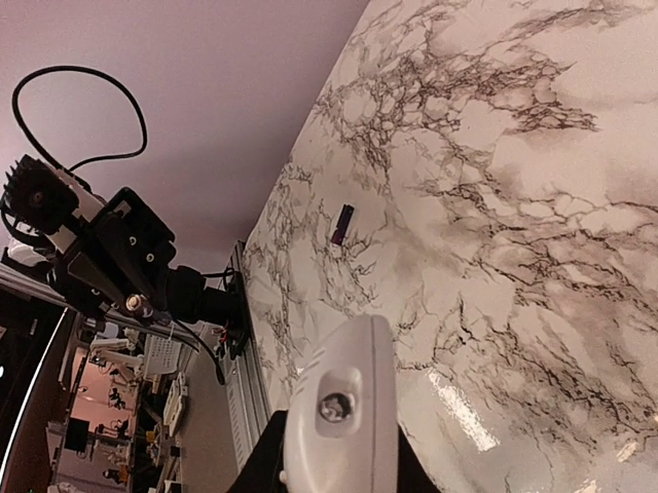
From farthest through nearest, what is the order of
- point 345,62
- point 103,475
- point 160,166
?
point 103,475 → point 160,166 → point 345,62

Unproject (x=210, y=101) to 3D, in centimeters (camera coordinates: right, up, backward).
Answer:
(-22.2, 28.6, -64.8)

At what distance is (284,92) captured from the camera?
679mm

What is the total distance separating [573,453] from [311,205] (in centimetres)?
41.5

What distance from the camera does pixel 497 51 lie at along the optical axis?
0.781 ft

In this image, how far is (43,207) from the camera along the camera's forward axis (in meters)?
0.181

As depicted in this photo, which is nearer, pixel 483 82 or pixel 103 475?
pixel 483 82

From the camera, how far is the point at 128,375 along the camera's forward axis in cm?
328.7

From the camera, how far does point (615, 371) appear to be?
111mm

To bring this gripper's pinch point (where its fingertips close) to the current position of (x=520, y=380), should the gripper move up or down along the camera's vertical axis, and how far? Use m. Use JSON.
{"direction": "down", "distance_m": 0.019}

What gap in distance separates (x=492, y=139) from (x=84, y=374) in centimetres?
426.0

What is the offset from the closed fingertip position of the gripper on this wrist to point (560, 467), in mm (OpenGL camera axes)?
(108, -52, -21)

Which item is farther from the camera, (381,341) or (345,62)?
(345,62)

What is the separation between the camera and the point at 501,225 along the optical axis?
19.9 cm

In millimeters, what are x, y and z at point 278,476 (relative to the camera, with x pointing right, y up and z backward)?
(-9, -49, -64)

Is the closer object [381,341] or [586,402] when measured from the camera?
[381,341]

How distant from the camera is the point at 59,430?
2485mm

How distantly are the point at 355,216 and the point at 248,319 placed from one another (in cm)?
29.1

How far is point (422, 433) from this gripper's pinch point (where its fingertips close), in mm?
138

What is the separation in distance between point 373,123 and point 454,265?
0.231 meters

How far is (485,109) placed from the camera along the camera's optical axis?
0.237 meters

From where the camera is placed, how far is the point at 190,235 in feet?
2.492

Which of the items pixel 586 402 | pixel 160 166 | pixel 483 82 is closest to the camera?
pixel 586 402

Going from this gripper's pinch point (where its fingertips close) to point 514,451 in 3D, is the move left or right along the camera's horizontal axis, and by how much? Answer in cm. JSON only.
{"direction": "right", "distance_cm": 9.6}

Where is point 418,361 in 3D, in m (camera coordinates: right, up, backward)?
(0.066, -0.079, -0.223)

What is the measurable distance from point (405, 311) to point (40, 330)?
14.868 feet

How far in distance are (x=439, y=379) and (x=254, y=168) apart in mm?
618
